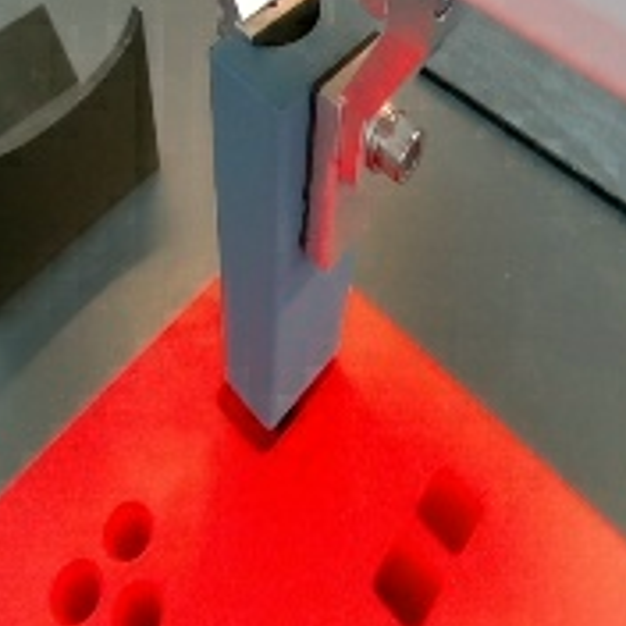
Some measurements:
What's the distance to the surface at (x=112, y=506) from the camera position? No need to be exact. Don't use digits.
Eighteen centimetres
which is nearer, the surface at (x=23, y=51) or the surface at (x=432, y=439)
The surface at (x=432, y=439)
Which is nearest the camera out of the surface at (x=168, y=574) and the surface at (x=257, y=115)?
The surface at (x=257, y=115)
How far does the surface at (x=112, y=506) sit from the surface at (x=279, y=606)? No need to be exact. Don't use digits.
Six centimetres
